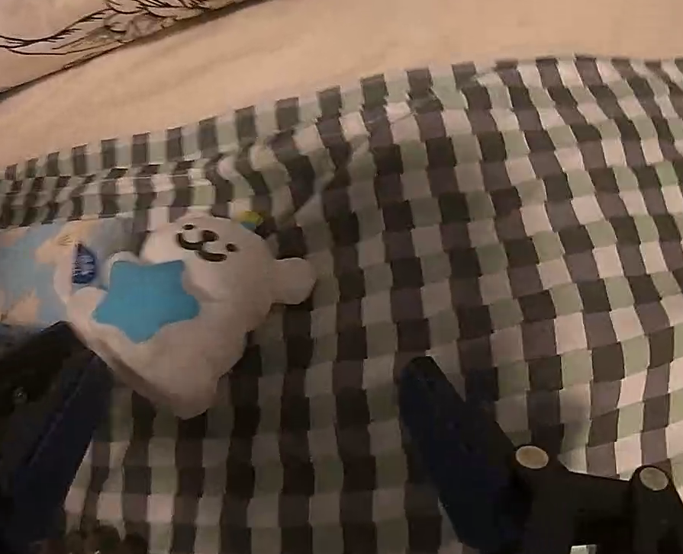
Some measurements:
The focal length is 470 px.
Input: I need the depth offset of the point at x=220, y=402 relative to the point at x=457, y=401, please.
[A] 1.4 inches [B] 2.0 inches
Output: B
Input: I need the depth offset of the point at x=464, y=251 relative to the point at x=424, y=541, please.
[A] 1.1 inches [B] 0.5 inches [C] 0.2 inches [D] 0.1 inches
Output: A
Input: I need the depth offset of the point at x=581, y=291 relative to the point at x=34, y=388, please.
[A] 0.8 inches [B] 0.4 inches [C] 1.8 inches
Output: A
Input: Looking at this photo, what's the depth of the point at x=594, y=289?
[A] 1.0 inches [B] 1.7 inches [C] 2.9 inches [D] 5.1 inches
Output: D
Input: Using depth, how far is the point at x=581, y=291 from the point at x=424, y=541?
[A] 1.0 inches [B] 3.3 inches [C] 1.8 inches [D] 0.6 inches
Output: B
Input: Please give distance of the point at x=220, y=402 from the point at x=464, y=251.
[A] 10.0 inches [B] 6.0 inches [C] 3.6 inches
Output: C
